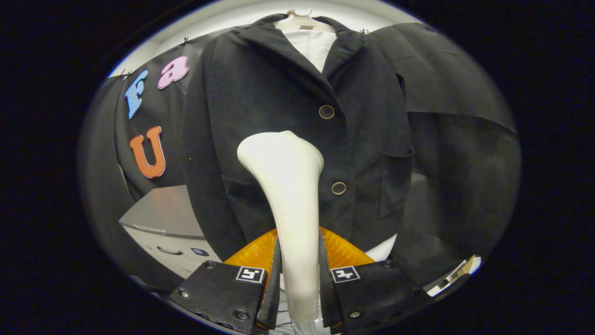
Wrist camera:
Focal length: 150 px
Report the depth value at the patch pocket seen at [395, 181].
~23.0 centimeters
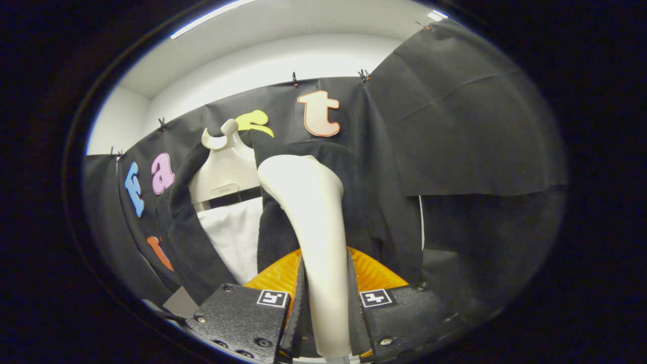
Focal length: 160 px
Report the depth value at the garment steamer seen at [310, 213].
~12.1 centimeters
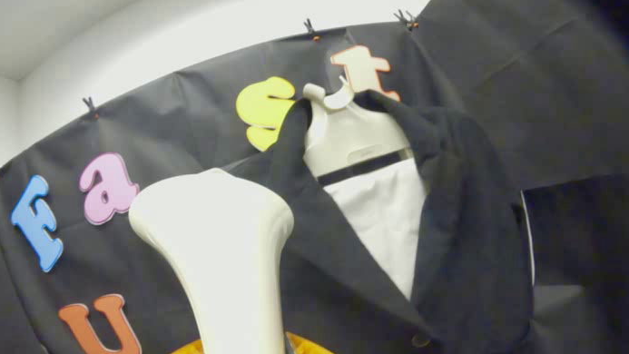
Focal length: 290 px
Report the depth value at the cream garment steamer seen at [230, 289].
~10.8 centimeters
